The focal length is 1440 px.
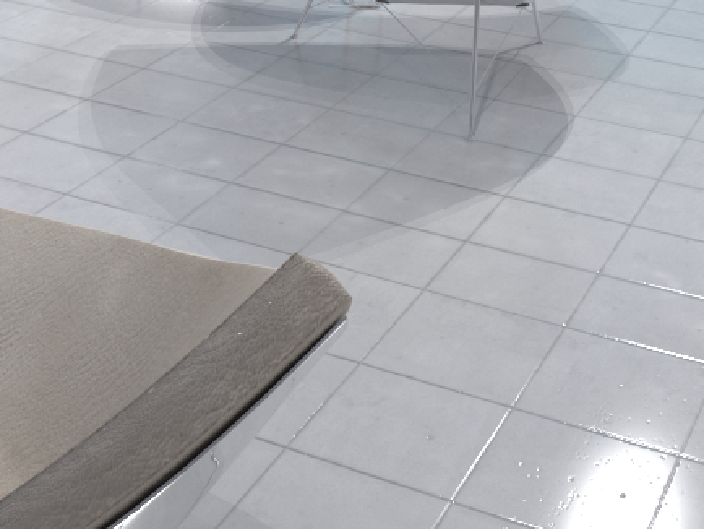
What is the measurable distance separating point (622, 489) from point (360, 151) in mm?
1229

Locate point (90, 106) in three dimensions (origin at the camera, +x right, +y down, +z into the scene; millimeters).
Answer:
(-596, -361, 3231)

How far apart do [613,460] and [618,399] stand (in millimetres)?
169

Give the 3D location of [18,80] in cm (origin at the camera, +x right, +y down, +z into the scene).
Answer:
(-79, -44, 335)

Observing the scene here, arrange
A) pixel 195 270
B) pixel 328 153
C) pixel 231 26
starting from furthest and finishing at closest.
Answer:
1. pixel 231 26
2. pixel 328 153
3. pixel 195 270

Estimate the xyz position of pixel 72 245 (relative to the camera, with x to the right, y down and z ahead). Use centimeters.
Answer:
(-31, -2, 158)

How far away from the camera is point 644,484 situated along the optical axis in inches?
82.2

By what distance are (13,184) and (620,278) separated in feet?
3.86

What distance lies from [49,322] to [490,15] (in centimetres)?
275

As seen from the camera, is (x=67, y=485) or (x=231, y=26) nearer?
(x=67, y=485)

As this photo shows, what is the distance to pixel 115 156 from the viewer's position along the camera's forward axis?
2984mm

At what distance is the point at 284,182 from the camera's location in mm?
2931

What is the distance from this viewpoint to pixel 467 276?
2.62 meters

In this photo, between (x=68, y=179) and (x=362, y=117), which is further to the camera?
(x=362, y=117)

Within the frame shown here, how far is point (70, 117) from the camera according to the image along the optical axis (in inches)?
124

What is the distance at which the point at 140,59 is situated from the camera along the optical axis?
3.54 m

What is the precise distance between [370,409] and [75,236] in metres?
0.74

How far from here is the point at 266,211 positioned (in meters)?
2.80

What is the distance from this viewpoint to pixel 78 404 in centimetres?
149

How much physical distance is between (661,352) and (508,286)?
0.99 feet

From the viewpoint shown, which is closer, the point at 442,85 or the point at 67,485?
the point at 67,485

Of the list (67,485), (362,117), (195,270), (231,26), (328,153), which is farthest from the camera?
(231,26)

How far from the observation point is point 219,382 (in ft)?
2.98
